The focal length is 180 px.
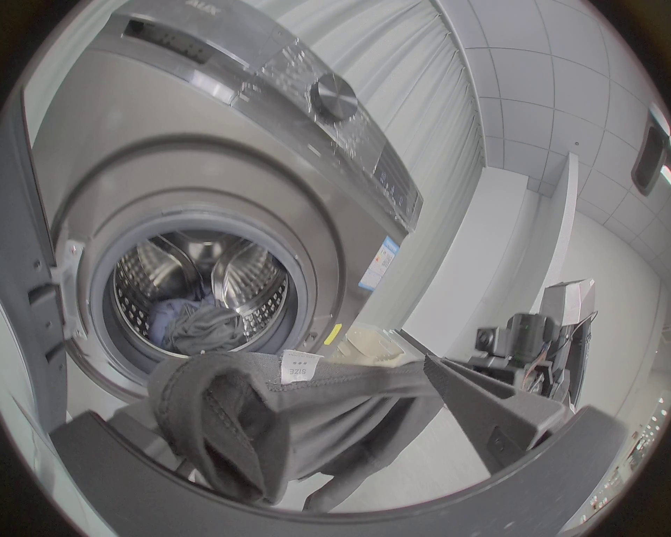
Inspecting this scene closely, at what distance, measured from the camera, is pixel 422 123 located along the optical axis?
0.929m

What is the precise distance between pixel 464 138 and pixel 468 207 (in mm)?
1018

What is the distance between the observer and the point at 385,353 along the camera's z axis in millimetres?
917

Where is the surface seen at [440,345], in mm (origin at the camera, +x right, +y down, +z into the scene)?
(1336, 975, 1958)

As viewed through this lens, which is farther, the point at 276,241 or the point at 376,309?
the point at 376,309

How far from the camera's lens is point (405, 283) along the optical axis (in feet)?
5.551

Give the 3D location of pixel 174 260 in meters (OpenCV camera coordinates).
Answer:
(-0.405, -0.017, 0.370)

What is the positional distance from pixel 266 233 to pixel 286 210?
1.43 inches

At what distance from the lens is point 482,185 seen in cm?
199.6

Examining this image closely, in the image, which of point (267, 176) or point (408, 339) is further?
point (408, 339)

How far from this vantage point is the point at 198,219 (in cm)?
15.1

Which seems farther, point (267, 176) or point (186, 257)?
point (186, 257)

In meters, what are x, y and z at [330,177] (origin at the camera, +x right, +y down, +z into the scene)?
(-0.005, -0.112, 0.211)

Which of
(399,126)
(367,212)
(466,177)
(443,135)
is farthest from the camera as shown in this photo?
(466,177)

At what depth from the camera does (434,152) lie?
3.705 feet

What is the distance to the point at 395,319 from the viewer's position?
1964mm

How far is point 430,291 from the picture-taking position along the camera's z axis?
218.1 centimetres

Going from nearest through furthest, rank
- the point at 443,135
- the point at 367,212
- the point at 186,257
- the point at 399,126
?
1. the point at 367,212
2. the point at 186,257
3. the point at 399,126
4. the point at 443,135

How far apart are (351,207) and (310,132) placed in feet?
0.376

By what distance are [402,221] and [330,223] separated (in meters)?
0.159

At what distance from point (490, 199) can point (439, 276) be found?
1338 mm

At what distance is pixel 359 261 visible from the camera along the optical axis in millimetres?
320

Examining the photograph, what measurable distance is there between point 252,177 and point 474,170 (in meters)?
2.789
